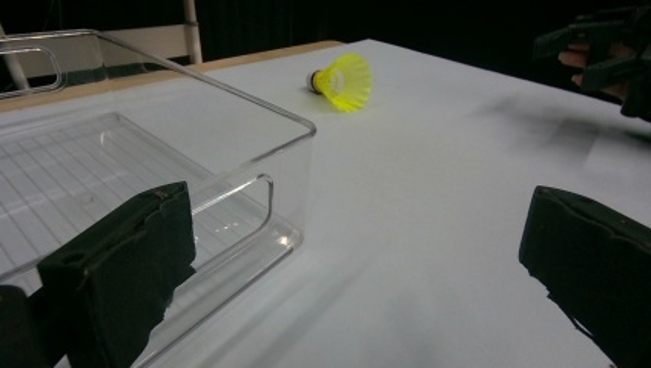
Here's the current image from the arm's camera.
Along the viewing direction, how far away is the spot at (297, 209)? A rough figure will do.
19 centimetres.

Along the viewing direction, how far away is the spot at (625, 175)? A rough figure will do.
32 centimetres.

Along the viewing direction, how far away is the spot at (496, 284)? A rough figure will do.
20 centimetres.

